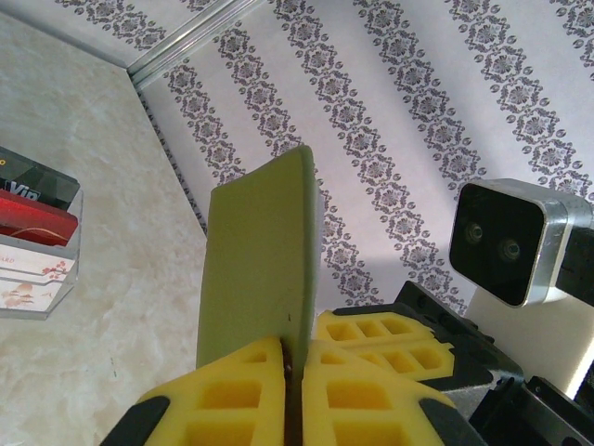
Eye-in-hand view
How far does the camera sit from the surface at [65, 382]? roughly 33.5 cm
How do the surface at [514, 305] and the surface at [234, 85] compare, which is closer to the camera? the surface at [514, 305]
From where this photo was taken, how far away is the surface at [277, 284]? roughly 9.2 cm
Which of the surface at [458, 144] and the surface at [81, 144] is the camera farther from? the surface at [458, 144]
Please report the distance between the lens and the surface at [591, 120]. roughly 59.7 cm
